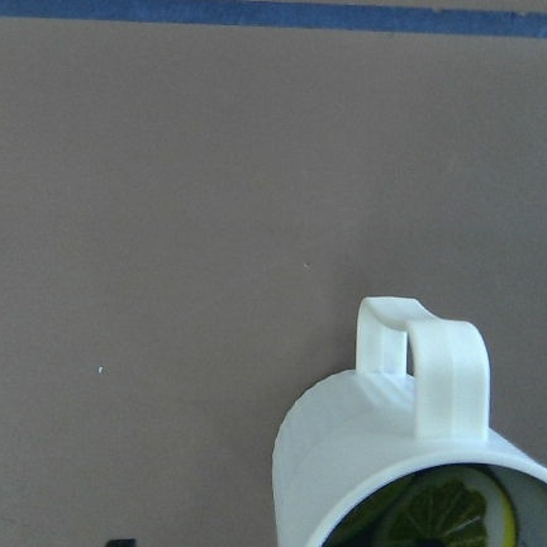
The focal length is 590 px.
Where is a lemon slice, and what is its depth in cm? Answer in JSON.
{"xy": [455, 505], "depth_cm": 19.5}
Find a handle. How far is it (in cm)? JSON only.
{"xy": [452, 372], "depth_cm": 14.8}
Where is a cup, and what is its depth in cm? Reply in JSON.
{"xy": [374, 426], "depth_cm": 16.7}
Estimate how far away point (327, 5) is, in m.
0.23
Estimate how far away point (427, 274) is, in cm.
23.1
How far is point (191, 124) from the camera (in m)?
0.23
